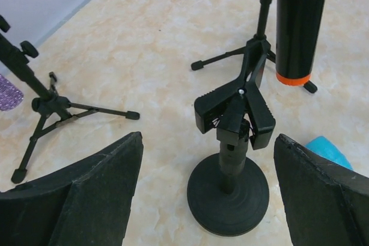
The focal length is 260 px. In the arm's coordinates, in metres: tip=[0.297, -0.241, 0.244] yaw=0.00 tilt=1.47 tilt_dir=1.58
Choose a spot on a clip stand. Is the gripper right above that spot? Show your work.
Clip stand: at (228, 193)
Going straight down, the gripper lands at: (219, 219)
Offset right in the picture ≈ 0.012 m
Offset up in the picture ≈ 0.029 m
Picture right, in the arm's axes = (cos(yaw), sin(yaw)) = (cos(0.00), sin(0.00)) = (1.000, 0.000)
Picture up, in the arm's axes = (-sin(yaw), cos(yaw)) = (0.000, 1.000)
Move = offset right · picture right + offset up · picture up = 0.012 · (1.000, 0.000) + 0.029 · (0.000, 1.000) = (0.012, 0.029) m
Goal = tip + move = (0.297, -0.241) + (0.012, 0.029) = (0.309, -0.212) m
Distance to move = √(0.012² + 0.029²) = 0.031 m
Lined up (within 0.02 m)? 0.031 ≥ 0.02, so no
